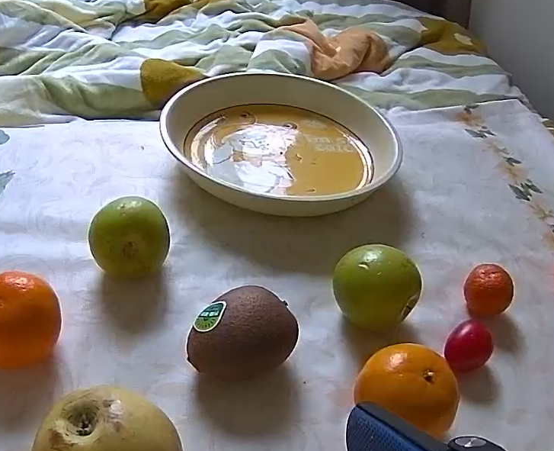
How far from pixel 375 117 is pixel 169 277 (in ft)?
0.791

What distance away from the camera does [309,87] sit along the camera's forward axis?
527 mm

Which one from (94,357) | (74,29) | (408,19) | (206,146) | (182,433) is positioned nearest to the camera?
(182,433)

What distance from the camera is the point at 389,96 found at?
100.4 cm

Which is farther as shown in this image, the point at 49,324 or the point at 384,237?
the point at 384,237

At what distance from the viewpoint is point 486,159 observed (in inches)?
20.81

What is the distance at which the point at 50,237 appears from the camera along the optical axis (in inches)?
14.78

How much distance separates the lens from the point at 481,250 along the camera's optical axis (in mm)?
425

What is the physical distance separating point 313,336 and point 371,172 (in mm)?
175

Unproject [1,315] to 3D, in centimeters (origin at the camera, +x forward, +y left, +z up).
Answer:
(27.2, 14.5, -4.7)

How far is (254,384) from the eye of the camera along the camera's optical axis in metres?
0.309

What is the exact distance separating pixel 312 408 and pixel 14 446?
16.2cm

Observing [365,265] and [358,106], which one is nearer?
[365,265]

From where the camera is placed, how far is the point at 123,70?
0.858 m

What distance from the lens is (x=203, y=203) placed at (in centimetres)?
42.1

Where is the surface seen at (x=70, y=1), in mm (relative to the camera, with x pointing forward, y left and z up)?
(1121, 429, 500)

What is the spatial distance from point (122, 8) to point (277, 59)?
1.405ft
